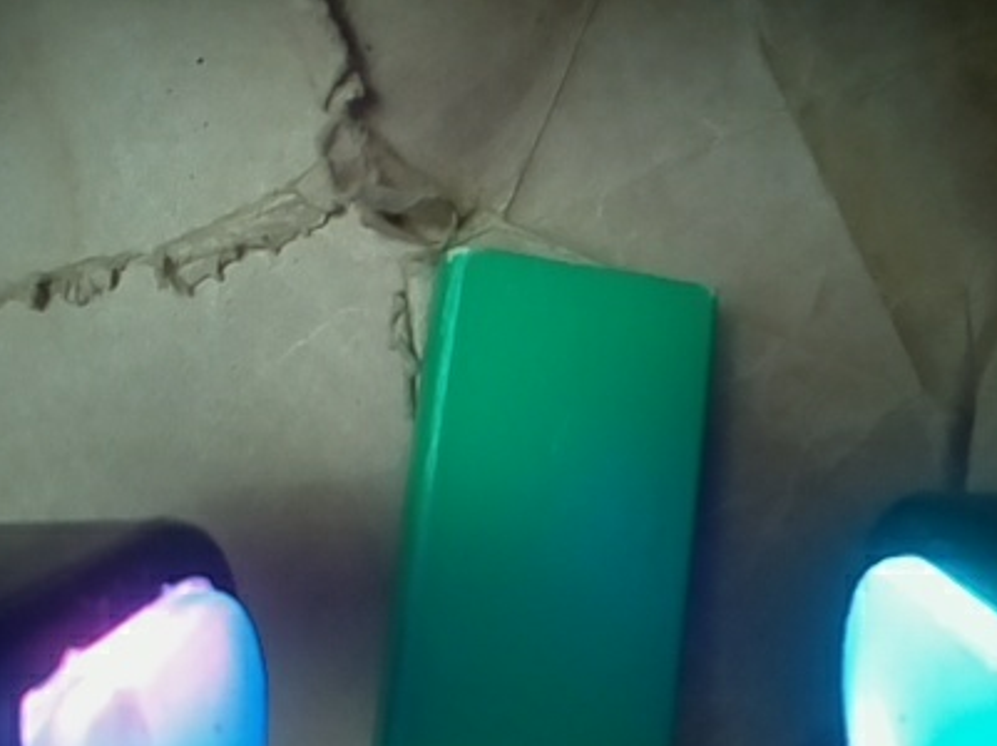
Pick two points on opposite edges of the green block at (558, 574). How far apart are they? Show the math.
Physical span ≈ 3.1 cm
Opposite edges: (403, 558), (685, 588)
Apparent span = sqrt((685 - 403)^2 + (588 - 558)^2) = 284 px
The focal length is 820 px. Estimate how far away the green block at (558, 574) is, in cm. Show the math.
Depth = focal length * physical span / apparent span = 820 * 3.1 / 284 = 9.0 cm
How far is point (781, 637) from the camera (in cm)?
10.5
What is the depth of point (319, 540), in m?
0.104
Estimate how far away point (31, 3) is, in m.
0.106
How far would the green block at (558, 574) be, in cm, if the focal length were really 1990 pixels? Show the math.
Depth = focal length * physical span / apparent span = 1990 * 3.1 / 284 = 21.7 cm
